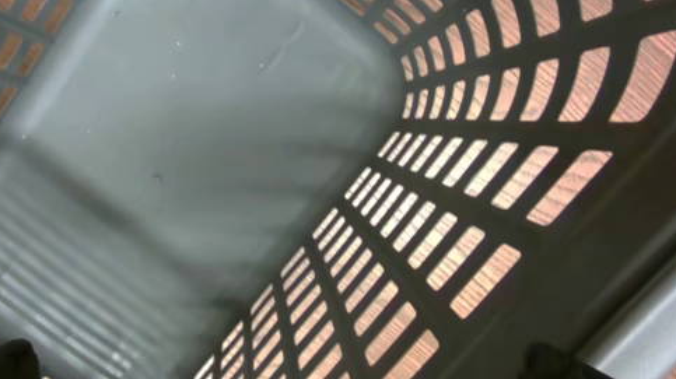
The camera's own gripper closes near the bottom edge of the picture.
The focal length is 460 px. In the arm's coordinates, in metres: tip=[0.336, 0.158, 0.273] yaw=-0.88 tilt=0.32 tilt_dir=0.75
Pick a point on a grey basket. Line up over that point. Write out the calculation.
Grey basket: at (518, 204)
Where the gripper would land: (276, 204)
Offset right in the image ≈ 0.080 m
Offset up in the image ≈ 0.028 m
Image right, in the arm's axes = (cos(yaw), sin(yaw)) = (cos(-0.88), sin(-0.88)) = (0.637, -0.771)
Image up, in the arm's axes = (-sin(yaw), cos(yaw)) = (0.771, 0.637)
Move = offset right × image right + offset up × image up = 0.080 × (0.637, -0.771) + 0.028 × (0.771, 0.637) = (0.073, -0.044) m
Target = tip + move = (0.336, 0.158) + (0.073, -0.044) = (0.409, 0.114) m
Length of the move = √(0.073² + (-0.044)²) = 0.085 m
Lined up before moving (within 0.02 m)? 0.085 ≥ 0.02, so no
